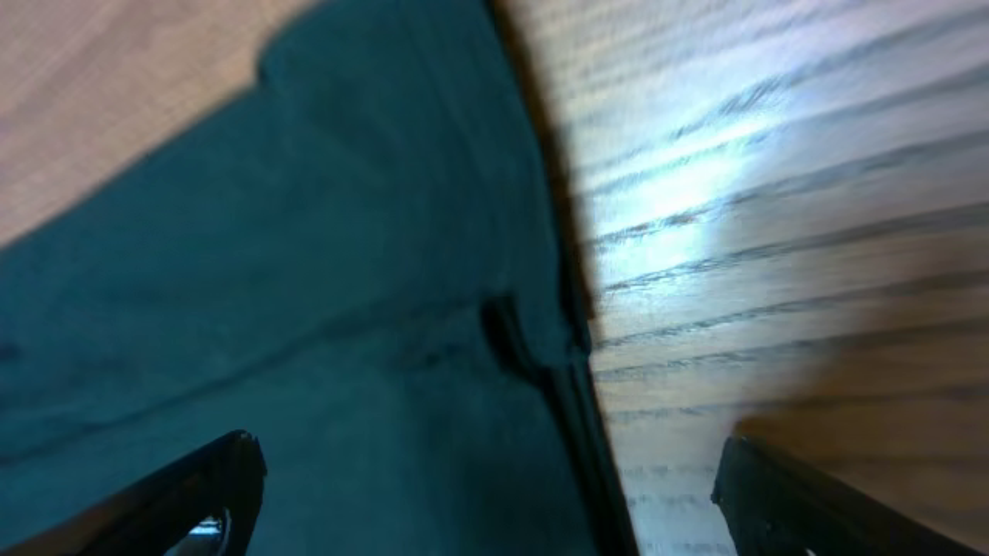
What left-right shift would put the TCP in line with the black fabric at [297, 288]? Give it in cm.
left: 6.4cm

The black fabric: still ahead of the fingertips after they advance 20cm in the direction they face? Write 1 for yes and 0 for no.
0

